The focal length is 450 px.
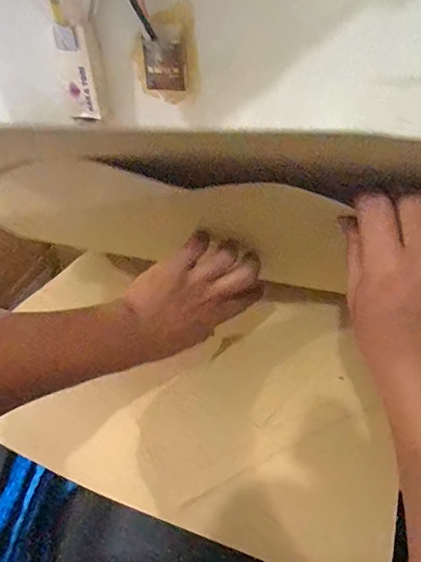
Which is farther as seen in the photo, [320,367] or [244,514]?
[320,367]

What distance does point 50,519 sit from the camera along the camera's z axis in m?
0.573

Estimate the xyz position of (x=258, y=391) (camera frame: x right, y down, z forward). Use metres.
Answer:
(0.049, 0.113, 0.457)

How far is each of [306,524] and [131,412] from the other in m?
0.193

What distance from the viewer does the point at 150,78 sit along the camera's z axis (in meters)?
0.628

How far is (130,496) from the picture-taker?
41.4 centimetres

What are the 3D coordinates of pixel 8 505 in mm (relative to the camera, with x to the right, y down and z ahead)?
(-260, 290, 583)

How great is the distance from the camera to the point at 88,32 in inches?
23.64

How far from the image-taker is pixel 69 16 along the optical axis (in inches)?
22.74

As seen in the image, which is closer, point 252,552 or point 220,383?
point 252,552

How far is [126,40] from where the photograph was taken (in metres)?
0.622

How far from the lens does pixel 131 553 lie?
576mm

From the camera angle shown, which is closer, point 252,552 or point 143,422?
point 252,552

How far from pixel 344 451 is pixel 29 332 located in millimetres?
286

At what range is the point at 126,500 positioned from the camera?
16.27 inches

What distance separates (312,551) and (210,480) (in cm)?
10.0

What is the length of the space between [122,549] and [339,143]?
565 millimetres

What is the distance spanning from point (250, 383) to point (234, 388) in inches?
0.69

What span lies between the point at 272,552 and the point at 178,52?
58.3 centimetres

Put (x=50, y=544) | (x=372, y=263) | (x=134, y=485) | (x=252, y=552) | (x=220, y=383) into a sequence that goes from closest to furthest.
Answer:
(x=372, y=263)
(x=252, y=552)
(x=134, y=485)
(x=220, y=383)
(x=50, y=544)

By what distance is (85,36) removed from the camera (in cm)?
60.0

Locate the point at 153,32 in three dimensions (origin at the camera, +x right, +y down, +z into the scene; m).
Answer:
(-0.075, -0.329, 0.590)

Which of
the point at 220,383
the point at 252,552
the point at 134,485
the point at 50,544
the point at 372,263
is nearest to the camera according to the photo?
the point at 372,263
